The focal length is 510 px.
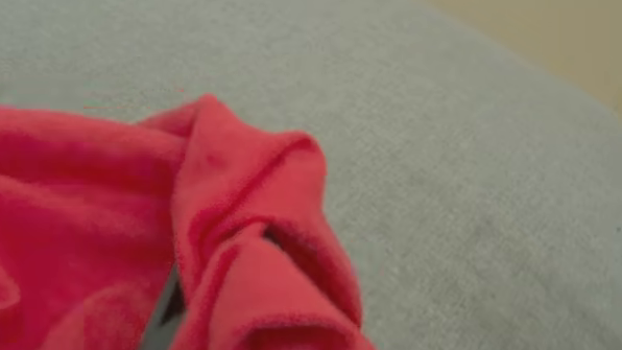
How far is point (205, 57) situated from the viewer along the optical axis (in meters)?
0.30

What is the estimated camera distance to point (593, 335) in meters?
0.24

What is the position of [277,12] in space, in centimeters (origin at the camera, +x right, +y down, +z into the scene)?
(-2.6, -12.1, 38.2)

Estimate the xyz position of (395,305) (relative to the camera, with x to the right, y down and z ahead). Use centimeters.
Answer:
(3.2, 5.1, 21.1)

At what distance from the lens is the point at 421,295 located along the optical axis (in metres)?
0.22

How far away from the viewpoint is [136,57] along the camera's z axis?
0.28m

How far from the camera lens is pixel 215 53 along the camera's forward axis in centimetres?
30.8

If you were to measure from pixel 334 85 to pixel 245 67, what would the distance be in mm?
57

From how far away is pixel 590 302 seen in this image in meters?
0.26

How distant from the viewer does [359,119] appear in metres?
0.30

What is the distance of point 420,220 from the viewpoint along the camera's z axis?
0.26 meters

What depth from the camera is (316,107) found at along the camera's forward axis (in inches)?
11.83

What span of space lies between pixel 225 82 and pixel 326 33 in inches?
4.69

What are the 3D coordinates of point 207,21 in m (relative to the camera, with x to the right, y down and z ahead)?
(-0.070, -0.104, 0.339)
